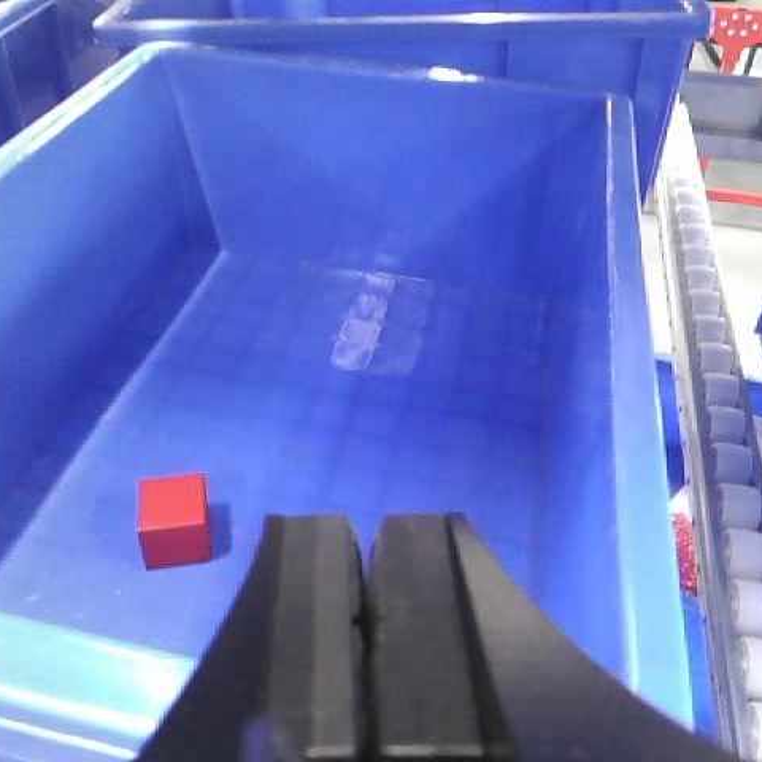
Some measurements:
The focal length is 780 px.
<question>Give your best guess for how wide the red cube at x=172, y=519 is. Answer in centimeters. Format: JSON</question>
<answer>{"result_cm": 3.6}</answer>
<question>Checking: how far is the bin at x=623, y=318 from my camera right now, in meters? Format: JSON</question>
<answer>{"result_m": 0.340}</answer>
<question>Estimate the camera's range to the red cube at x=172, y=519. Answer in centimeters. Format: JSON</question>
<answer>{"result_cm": 40.9}</answer>
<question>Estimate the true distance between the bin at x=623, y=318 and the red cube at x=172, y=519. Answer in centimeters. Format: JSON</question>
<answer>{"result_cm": 24.6}</answer>
